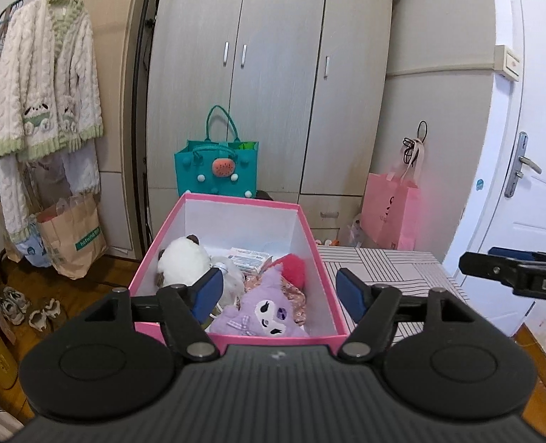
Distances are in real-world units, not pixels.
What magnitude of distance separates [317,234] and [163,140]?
890 millimetres

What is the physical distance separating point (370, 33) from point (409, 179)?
705 millimetres

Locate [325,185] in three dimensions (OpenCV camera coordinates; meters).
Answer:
(0.251, -0.175, 1.256)

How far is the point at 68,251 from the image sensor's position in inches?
35.59

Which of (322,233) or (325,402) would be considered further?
(322,233)

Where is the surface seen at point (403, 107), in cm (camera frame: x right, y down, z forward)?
(57.2, -49.8, 98.4)

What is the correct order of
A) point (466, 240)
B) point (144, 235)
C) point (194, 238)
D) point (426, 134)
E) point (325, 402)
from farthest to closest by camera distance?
point (144, 235) > point (426, 134) > point (466, 240) > point (194, 238) > point (325, 402)

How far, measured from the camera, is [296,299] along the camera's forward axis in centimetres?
34.5

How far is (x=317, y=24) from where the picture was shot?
0.89 metres

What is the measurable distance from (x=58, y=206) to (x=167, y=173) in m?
0.57

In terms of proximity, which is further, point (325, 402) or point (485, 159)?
point (485, 159)

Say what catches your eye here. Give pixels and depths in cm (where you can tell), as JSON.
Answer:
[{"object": "pink box", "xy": [316, 264], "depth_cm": 32.8}, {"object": "purple plush", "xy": [259, 315], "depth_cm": 28.9}, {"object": "white door", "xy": [525, 169]}, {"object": "white plush", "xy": [183, 263], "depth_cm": 30.7}, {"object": "red pompom", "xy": [295, 269], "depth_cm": 37.1}, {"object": "striped table", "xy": [387, 269], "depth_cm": 51.0}]

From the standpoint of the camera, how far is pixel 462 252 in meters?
0.70

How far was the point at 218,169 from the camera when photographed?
900 mm

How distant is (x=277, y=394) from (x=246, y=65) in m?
1.12

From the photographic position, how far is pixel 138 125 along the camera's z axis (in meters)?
1.02

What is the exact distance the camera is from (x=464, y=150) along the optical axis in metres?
0.63

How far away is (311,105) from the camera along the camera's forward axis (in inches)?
41.84
